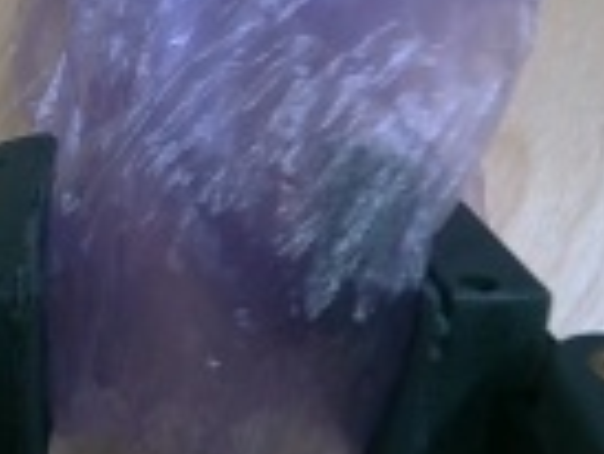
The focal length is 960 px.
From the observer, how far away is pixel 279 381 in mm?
83

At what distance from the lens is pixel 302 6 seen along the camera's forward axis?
0.078 meters

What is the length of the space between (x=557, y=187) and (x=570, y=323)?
18 millimetres

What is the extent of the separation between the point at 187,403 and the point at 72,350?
1.1cm

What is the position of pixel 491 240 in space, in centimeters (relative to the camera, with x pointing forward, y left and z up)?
(8.6, -1.6, -0.1)

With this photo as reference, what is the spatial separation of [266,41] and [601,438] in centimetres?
3.7

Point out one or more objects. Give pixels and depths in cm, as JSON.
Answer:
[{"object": "bunched bag", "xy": [279, 11], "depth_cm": 7.8}]

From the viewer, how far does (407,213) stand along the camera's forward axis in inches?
3.12

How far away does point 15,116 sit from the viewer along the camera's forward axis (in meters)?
0.117

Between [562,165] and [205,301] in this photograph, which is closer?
[205,301]

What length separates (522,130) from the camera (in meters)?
0.128

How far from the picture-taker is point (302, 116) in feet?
0.249

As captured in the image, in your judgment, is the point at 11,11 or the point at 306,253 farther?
the point at 11,11

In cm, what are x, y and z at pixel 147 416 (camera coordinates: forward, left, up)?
(8.4, 1.4, -1.7)

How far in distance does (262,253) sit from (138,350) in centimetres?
1.5

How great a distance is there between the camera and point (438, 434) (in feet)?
0.270

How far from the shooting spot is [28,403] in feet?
0.247
